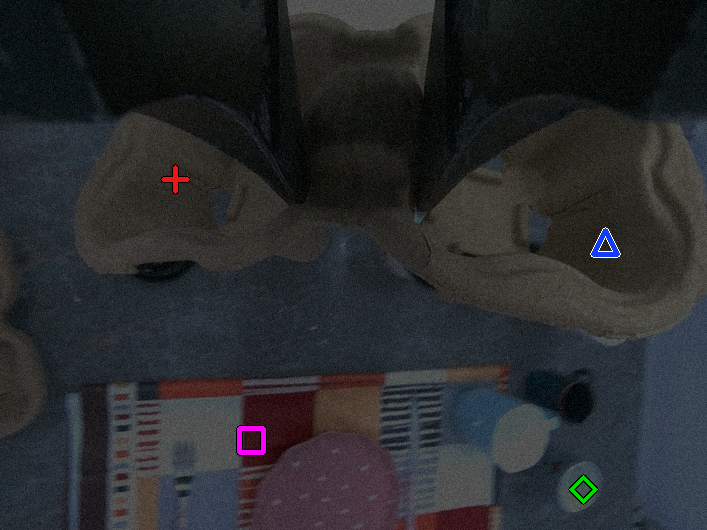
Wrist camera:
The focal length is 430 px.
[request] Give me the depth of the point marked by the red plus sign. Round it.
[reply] 0.16 m
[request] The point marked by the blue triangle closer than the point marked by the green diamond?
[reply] yes
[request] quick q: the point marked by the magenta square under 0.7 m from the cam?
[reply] yes
